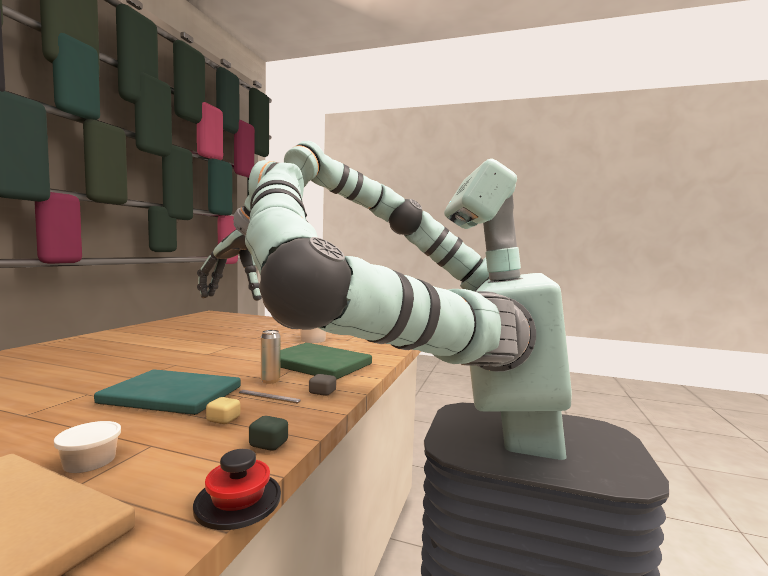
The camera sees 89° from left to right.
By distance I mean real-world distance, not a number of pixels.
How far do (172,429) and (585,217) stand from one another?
20.549ft

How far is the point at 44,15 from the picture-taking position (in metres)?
1.912

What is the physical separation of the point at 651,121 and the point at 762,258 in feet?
7.754

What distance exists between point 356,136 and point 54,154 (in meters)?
5.216

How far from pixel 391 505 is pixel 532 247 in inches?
208.42

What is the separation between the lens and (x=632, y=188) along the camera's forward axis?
222.92 inches

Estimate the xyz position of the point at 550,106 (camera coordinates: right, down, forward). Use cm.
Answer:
(249.8, -272.3, 589.5)

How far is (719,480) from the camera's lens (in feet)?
7.356

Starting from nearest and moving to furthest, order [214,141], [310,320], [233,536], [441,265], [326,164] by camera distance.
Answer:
[310,320]
[233,536]
[326,164]
[441,265]
[214,141]

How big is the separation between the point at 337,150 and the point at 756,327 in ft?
22.363

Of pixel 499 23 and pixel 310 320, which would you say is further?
pixel 499 23

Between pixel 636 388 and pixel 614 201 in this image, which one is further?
pixel 614 201

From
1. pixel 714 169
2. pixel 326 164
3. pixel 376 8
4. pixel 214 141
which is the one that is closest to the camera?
pixel 326 164

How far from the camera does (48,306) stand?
7.271 ft

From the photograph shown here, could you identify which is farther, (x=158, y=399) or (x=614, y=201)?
(x=614, y=201)

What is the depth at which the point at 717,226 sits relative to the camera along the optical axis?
17.697 feet

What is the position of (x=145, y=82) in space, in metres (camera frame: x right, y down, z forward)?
(-1.454, -1.253, 2.395)

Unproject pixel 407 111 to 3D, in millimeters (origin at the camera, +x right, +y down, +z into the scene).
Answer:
(392, -2944, 6553)

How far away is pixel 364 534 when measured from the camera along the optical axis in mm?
1299

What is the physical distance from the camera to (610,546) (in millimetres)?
635

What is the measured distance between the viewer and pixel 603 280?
5877mm

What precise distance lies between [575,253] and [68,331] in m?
6.051

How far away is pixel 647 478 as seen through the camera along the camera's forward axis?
26.53 inches
